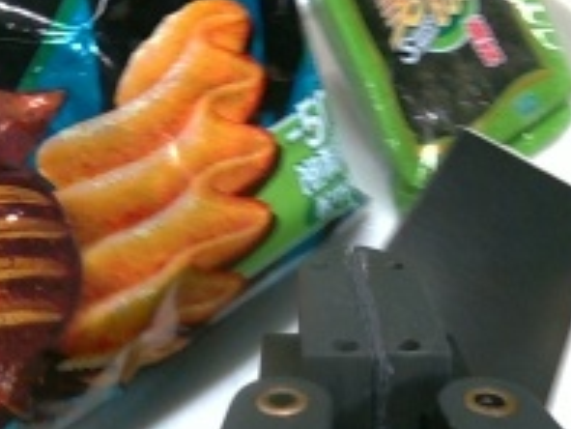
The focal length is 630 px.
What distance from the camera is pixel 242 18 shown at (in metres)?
0.14

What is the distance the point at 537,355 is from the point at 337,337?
5.6 centimetres

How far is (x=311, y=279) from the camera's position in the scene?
0.10m

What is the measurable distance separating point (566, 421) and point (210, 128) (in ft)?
0.46

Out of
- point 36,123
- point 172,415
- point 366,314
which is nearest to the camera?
point 366,314

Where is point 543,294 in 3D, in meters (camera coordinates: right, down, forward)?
(0.055, 0.017, 0.133)

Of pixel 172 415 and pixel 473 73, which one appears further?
pixel 473 73

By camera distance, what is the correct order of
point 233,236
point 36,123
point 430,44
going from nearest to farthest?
point 36,123 < point 233,236 < point 430,44

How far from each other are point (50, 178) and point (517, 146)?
0.628 feet

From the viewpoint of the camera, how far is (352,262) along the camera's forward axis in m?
0.12

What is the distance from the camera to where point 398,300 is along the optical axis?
0.311ft

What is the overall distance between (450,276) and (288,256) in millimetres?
45

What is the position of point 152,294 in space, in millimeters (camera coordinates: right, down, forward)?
(-28, 17, 133)

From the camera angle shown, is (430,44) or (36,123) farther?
(430,44)

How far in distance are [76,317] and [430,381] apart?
0.07m

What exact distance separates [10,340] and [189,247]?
4.0cm

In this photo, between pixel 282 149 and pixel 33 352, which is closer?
pixel 33 352

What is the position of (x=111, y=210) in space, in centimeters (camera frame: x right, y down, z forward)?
(-3.4, -0.1, 12.5)

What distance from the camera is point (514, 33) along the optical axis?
0.25 m

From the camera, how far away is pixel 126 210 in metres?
0.13

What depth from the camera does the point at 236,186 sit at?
0.14 metres

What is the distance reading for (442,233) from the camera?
14.4cm

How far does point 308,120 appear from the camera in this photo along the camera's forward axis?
0.518 ft
